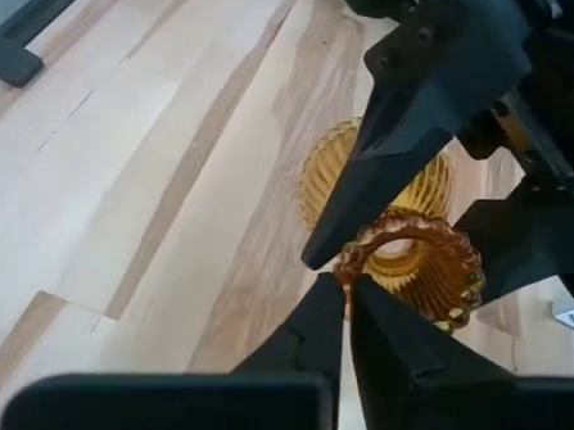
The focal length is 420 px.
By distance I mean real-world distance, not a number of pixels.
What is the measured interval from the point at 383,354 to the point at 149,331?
18.8 centimetres

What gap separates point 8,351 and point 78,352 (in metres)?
0.03

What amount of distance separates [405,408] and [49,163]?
10.20 inches

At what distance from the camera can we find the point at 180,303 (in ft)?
0.79

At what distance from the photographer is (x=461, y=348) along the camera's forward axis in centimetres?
6.5

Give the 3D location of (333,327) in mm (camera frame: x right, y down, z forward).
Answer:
(8, 20, 73)

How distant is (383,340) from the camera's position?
0.07 m

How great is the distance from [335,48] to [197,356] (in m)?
0.29

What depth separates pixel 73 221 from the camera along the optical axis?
0.24 m

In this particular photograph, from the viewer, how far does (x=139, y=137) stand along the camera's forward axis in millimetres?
282

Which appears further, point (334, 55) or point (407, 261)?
point (334, 55)

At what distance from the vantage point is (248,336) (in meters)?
0.24

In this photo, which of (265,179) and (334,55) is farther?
(334,55)

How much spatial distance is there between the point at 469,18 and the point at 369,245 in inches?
2.28

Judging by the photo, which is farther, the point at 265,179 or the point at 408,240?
the point at 265,179

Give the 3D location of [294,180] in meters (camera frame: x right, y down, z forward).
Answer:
(0.006, -0.025, 0.302)

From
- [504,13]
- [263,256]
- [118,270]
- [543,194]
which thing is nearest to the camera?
[504,13]

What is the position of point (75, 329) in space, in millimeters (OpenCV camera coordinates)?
(-109, 59, 219)

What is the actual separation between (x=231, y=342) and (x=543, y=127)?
187 millimetres

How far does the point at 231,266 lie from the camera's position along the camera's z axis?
259mm

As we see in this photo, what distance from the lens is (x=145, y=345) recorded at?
0.23 m

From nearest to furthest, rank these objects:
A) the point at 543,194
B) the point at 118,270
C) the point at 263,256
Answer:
1. the point at 543,194
2. the point at 118,270
3. the point at 263,256

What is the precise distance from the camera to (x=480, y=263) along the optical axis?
11.0 cm
